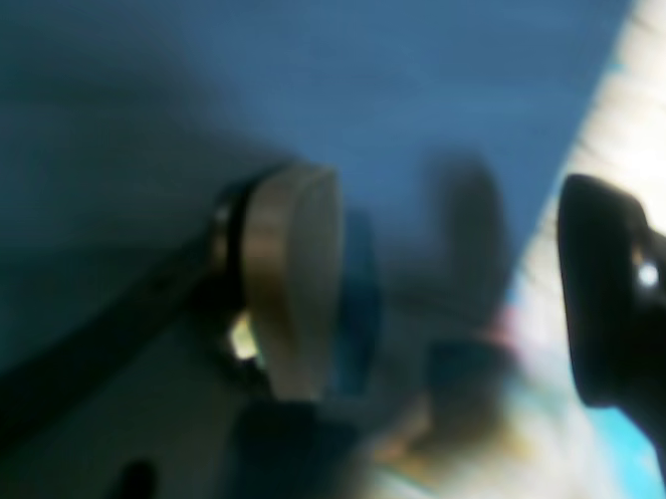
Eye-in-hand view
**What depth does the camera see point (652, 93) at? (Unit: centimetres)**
13.5 cm

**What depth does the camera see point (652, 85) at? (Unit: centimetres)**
13.5 cm

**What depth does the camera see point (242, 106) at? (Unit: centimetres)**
14.5 cm

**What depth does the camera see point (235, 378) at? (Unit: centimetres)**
9.5 cm

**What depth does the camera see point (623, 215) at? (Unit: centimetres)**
7.8 cm

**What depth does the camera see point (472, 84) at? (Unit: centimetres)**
14.0 cm

